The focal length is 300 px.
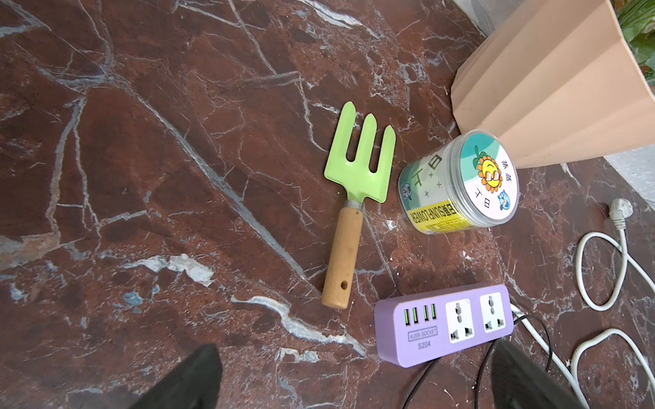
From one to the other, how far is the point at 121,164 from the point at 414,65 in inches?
12.85

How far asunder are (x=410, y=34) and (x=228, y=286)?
13.92 inches

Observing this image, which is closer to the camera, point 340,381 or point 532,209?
point 340,381

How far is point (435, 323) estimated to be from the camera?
0.270 metres

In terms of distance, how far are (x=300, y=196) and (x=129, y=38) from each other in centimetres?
17.4

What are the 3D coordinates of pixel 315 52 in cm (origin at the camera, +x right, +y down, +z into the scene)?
(-1.2, -14.9, 30.5)

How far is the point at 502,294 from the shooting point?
315mm

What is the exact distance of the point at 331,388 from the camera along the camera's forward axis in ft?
0.830

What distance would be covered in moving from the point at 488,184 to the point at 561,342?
29.8 cm

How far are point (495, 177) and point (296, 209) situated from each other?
0.182 metres

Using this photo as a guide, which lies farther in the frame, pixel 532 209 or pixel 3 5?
pixel 532 209

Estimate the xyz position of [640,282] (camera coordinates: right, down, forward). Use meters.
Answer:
(0.599, 0.139, 0.523)

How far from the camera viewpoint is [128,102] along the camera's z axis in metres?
0.229

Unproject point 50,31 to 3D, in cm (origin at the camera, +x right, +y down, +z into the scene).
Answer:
(-19.0, -11.3, 21.7)

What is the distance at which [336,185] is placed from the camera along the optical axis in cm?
28.7

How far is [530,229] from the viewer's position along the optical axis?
0.406 m

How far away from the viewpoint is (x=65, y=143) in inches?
8.27

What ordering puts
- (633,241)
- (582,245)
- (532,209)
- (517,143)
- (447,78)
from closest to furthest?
(517,143) → (447,78) → (532,209) → (582,245) → (633,241)

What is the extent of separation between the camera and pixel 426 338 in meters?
0.263

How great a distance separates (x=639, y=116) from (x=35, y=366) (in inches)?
17.77

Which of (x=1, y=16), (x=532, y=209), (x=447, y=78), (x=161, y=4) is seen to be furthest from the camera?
(x=532, y=209)

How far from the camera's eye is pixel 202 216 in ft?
0.774

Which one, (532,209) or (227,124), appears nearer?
(227,124)
